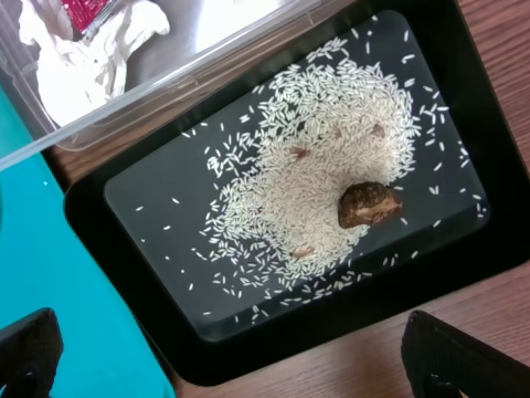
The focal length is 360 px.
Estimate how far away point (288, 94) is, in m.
0.246
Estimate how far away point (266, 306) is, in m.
0.296
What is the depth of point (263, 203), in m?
0.269
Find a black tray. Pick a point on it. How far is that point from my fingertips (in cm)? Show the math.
Where the fingertips would meet: pixel (229, 329), depth ≈ 9.5 cm
Black tray: pixel (216, 347), depth ≈ 30.9 cm
Forward = object depth − fingertip depth = 30.9 − 9.5 = 21.4 cm
Right of the fingertips ≈ -1.1 cm
Down from the fingertips ≈ 9.5 cm
Total distance = √(forward² + right² + down²) = √(21.4² + (-1.1)² + 9.5²) = 23.4 cm
